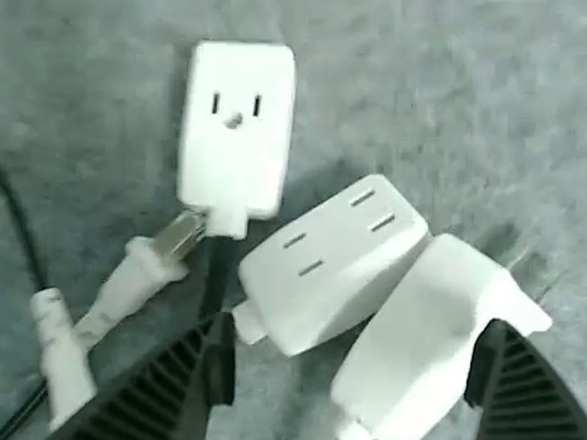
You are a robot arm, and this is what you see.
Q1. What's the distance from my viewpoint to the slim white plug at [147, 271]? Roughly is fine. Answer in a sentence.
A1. The scene depth at the slim white plug at [147, 271] is 16 centimetres.

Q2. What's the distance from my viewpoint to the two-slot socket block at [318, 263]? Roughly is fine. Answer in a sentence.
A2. The scene depth at the two-slot socket block at [318, 263] is 15 centimetres.

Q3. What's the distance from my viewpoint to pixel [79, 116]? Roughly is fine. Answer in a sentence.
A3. The scene depth at pixel [79, 116] is 19 centimetres.

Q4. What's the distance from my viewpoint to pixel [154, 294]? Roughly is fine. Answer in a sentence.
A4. The scene depth at pixel [154, 294] is 18 centimetres.

